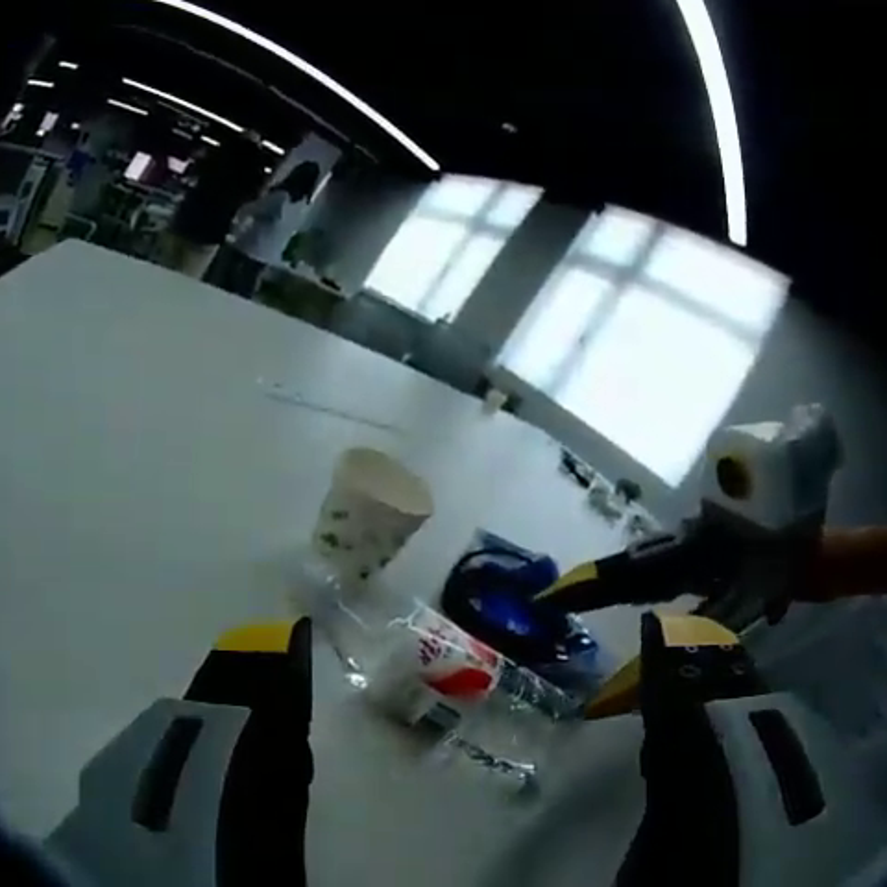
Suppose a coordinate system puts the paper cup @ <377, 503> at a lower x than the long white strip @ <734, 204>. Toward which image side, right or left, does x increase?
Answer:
right
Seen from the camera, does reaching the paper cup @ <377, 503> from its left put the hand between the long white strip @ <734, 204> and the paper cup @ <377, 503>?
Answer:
no
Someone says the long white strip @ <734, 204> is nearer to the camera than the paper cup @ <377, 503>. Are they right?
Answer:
no
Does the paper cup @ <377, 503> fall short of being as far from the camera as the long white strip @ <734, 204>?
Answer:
yes
